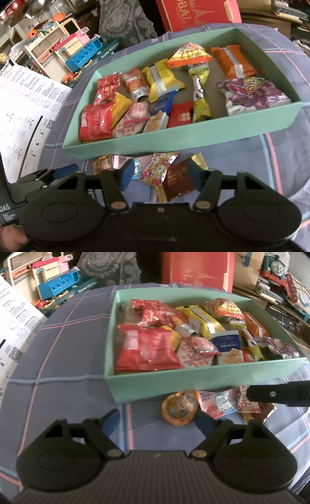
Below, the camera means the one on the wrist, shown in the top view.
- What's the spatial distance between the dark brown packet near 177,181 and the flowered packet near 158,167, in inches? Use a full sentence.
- The dark brown packet near 177,181 and the flowered packet near 158,167 sit about 1.2 inches from each other.
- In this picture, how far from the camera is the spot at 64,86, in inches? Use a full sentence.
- The depth of the spot at 64,86 is 22.6 inches.
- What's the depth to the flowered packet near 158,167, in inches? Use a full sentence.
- The z-distance from the camera to the flowered packet near 158,167 is 7.0 inches.
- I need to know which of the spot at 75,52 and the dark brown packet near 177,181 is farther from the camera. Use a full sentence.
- Depth comparison of the spot at 75,52 and the dark brown packet near 177,181: the farther is the spot at 75,52.
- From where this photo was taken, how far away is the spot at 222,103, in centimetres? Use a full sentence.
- The estimated depth of the spot at 222,103 from the camera is 20.8 centimetres.
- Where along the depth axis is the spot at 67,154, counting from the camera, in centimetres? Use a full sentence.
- The spot at 67,154 sits 29.0 centimetres from the camera.
